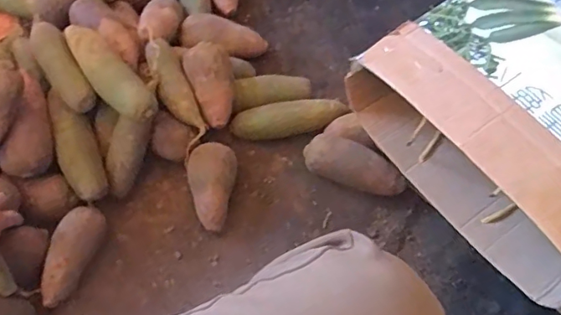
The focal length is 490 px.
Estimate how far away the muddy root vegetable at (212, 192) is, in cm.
79.0
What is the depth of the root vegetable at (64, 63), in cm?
79.9
